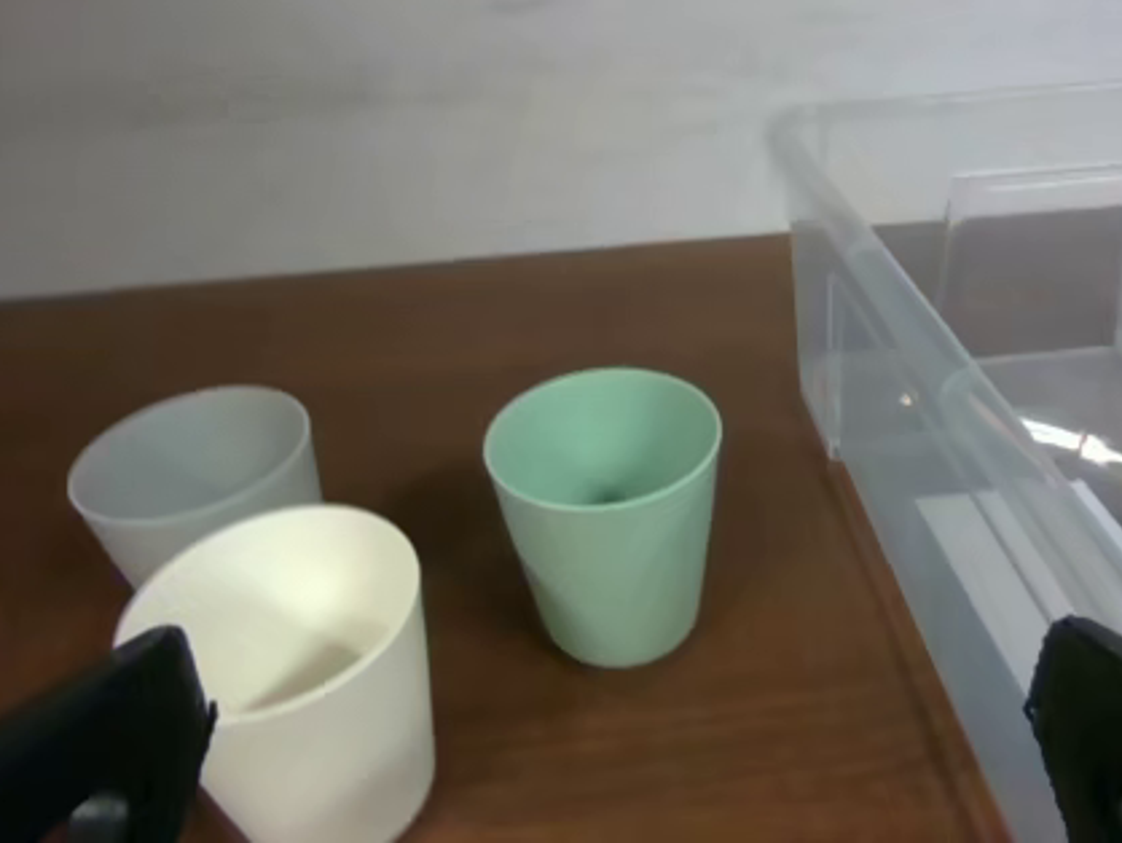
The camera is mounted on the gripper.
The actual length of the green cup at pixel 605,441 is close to 100 mm.
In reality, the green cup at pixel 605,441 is 65 mm wide.
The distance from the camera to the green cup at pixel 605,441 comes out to 325 mm.
